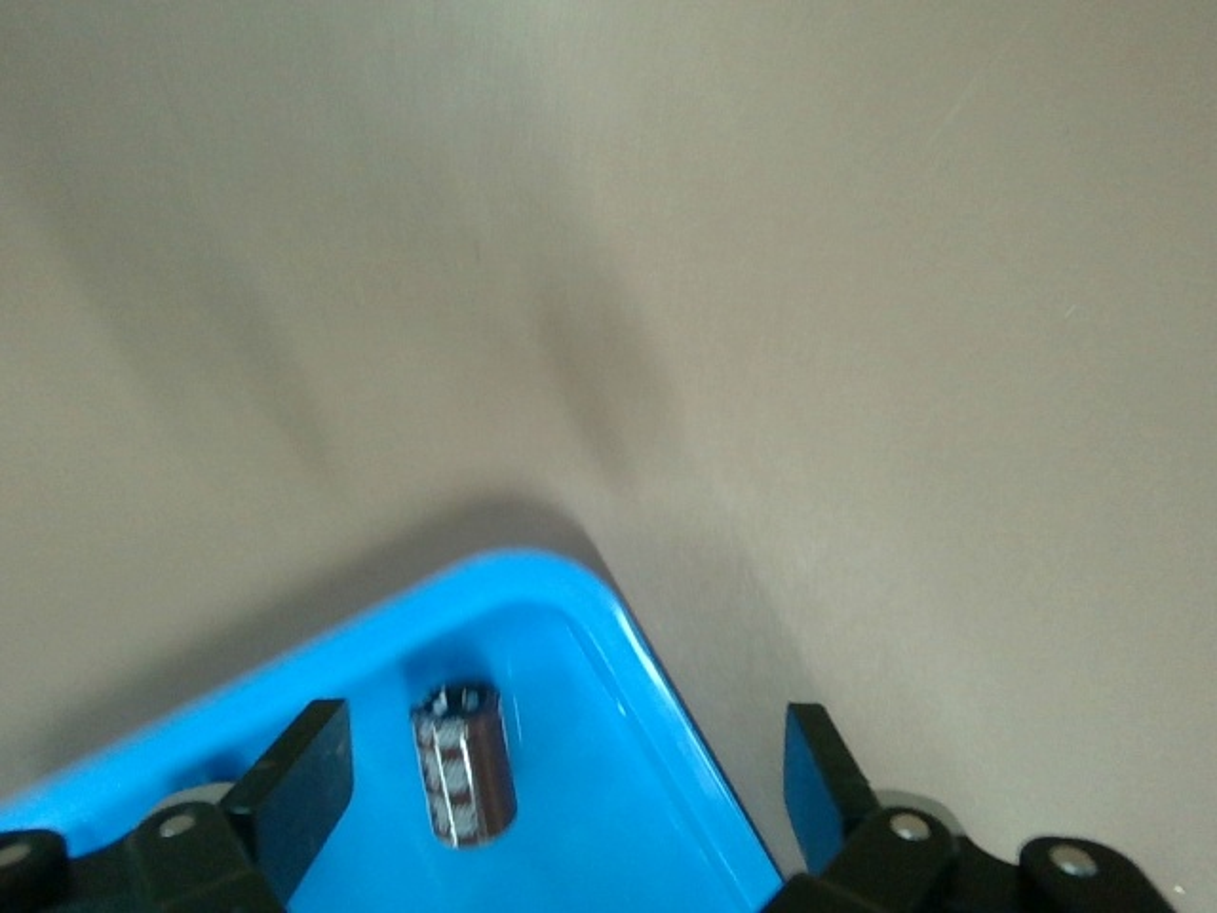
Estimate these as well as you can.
The dark brown electrolytic capacitor — real length? Roughly is fine.
0.05 m
Could a parallel gripper set to 0.05 m close around the dark brown electrolytic capacitor? Write 1 for yes and 0 for no.
1
What depth does the camera see the dark brown electrolytic capacitor at? Roughly is fine.
0.23 m
